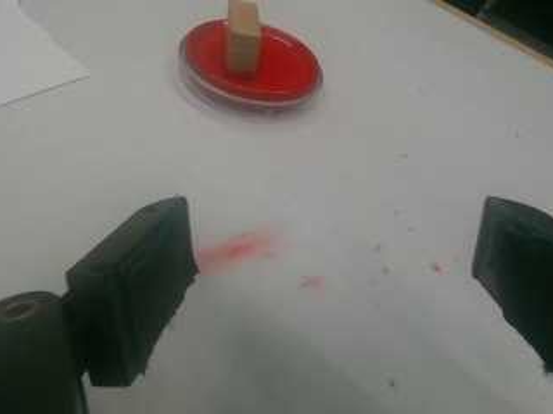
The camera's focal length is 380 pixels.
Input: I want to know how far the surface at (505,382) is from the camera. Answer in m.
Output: about 0.135 m
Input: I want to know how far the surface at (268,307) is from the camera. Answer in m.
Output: about 0.135 m
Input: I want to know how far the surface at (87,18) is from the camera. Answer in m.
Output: about 0.225 m
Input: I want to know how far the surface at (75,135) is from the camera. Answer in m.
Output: about 0.167 m
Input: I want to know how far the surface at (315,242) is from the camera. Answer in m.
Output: about 0.157 m
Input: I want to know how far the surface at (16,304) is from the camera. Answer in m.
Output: about 0.064 m
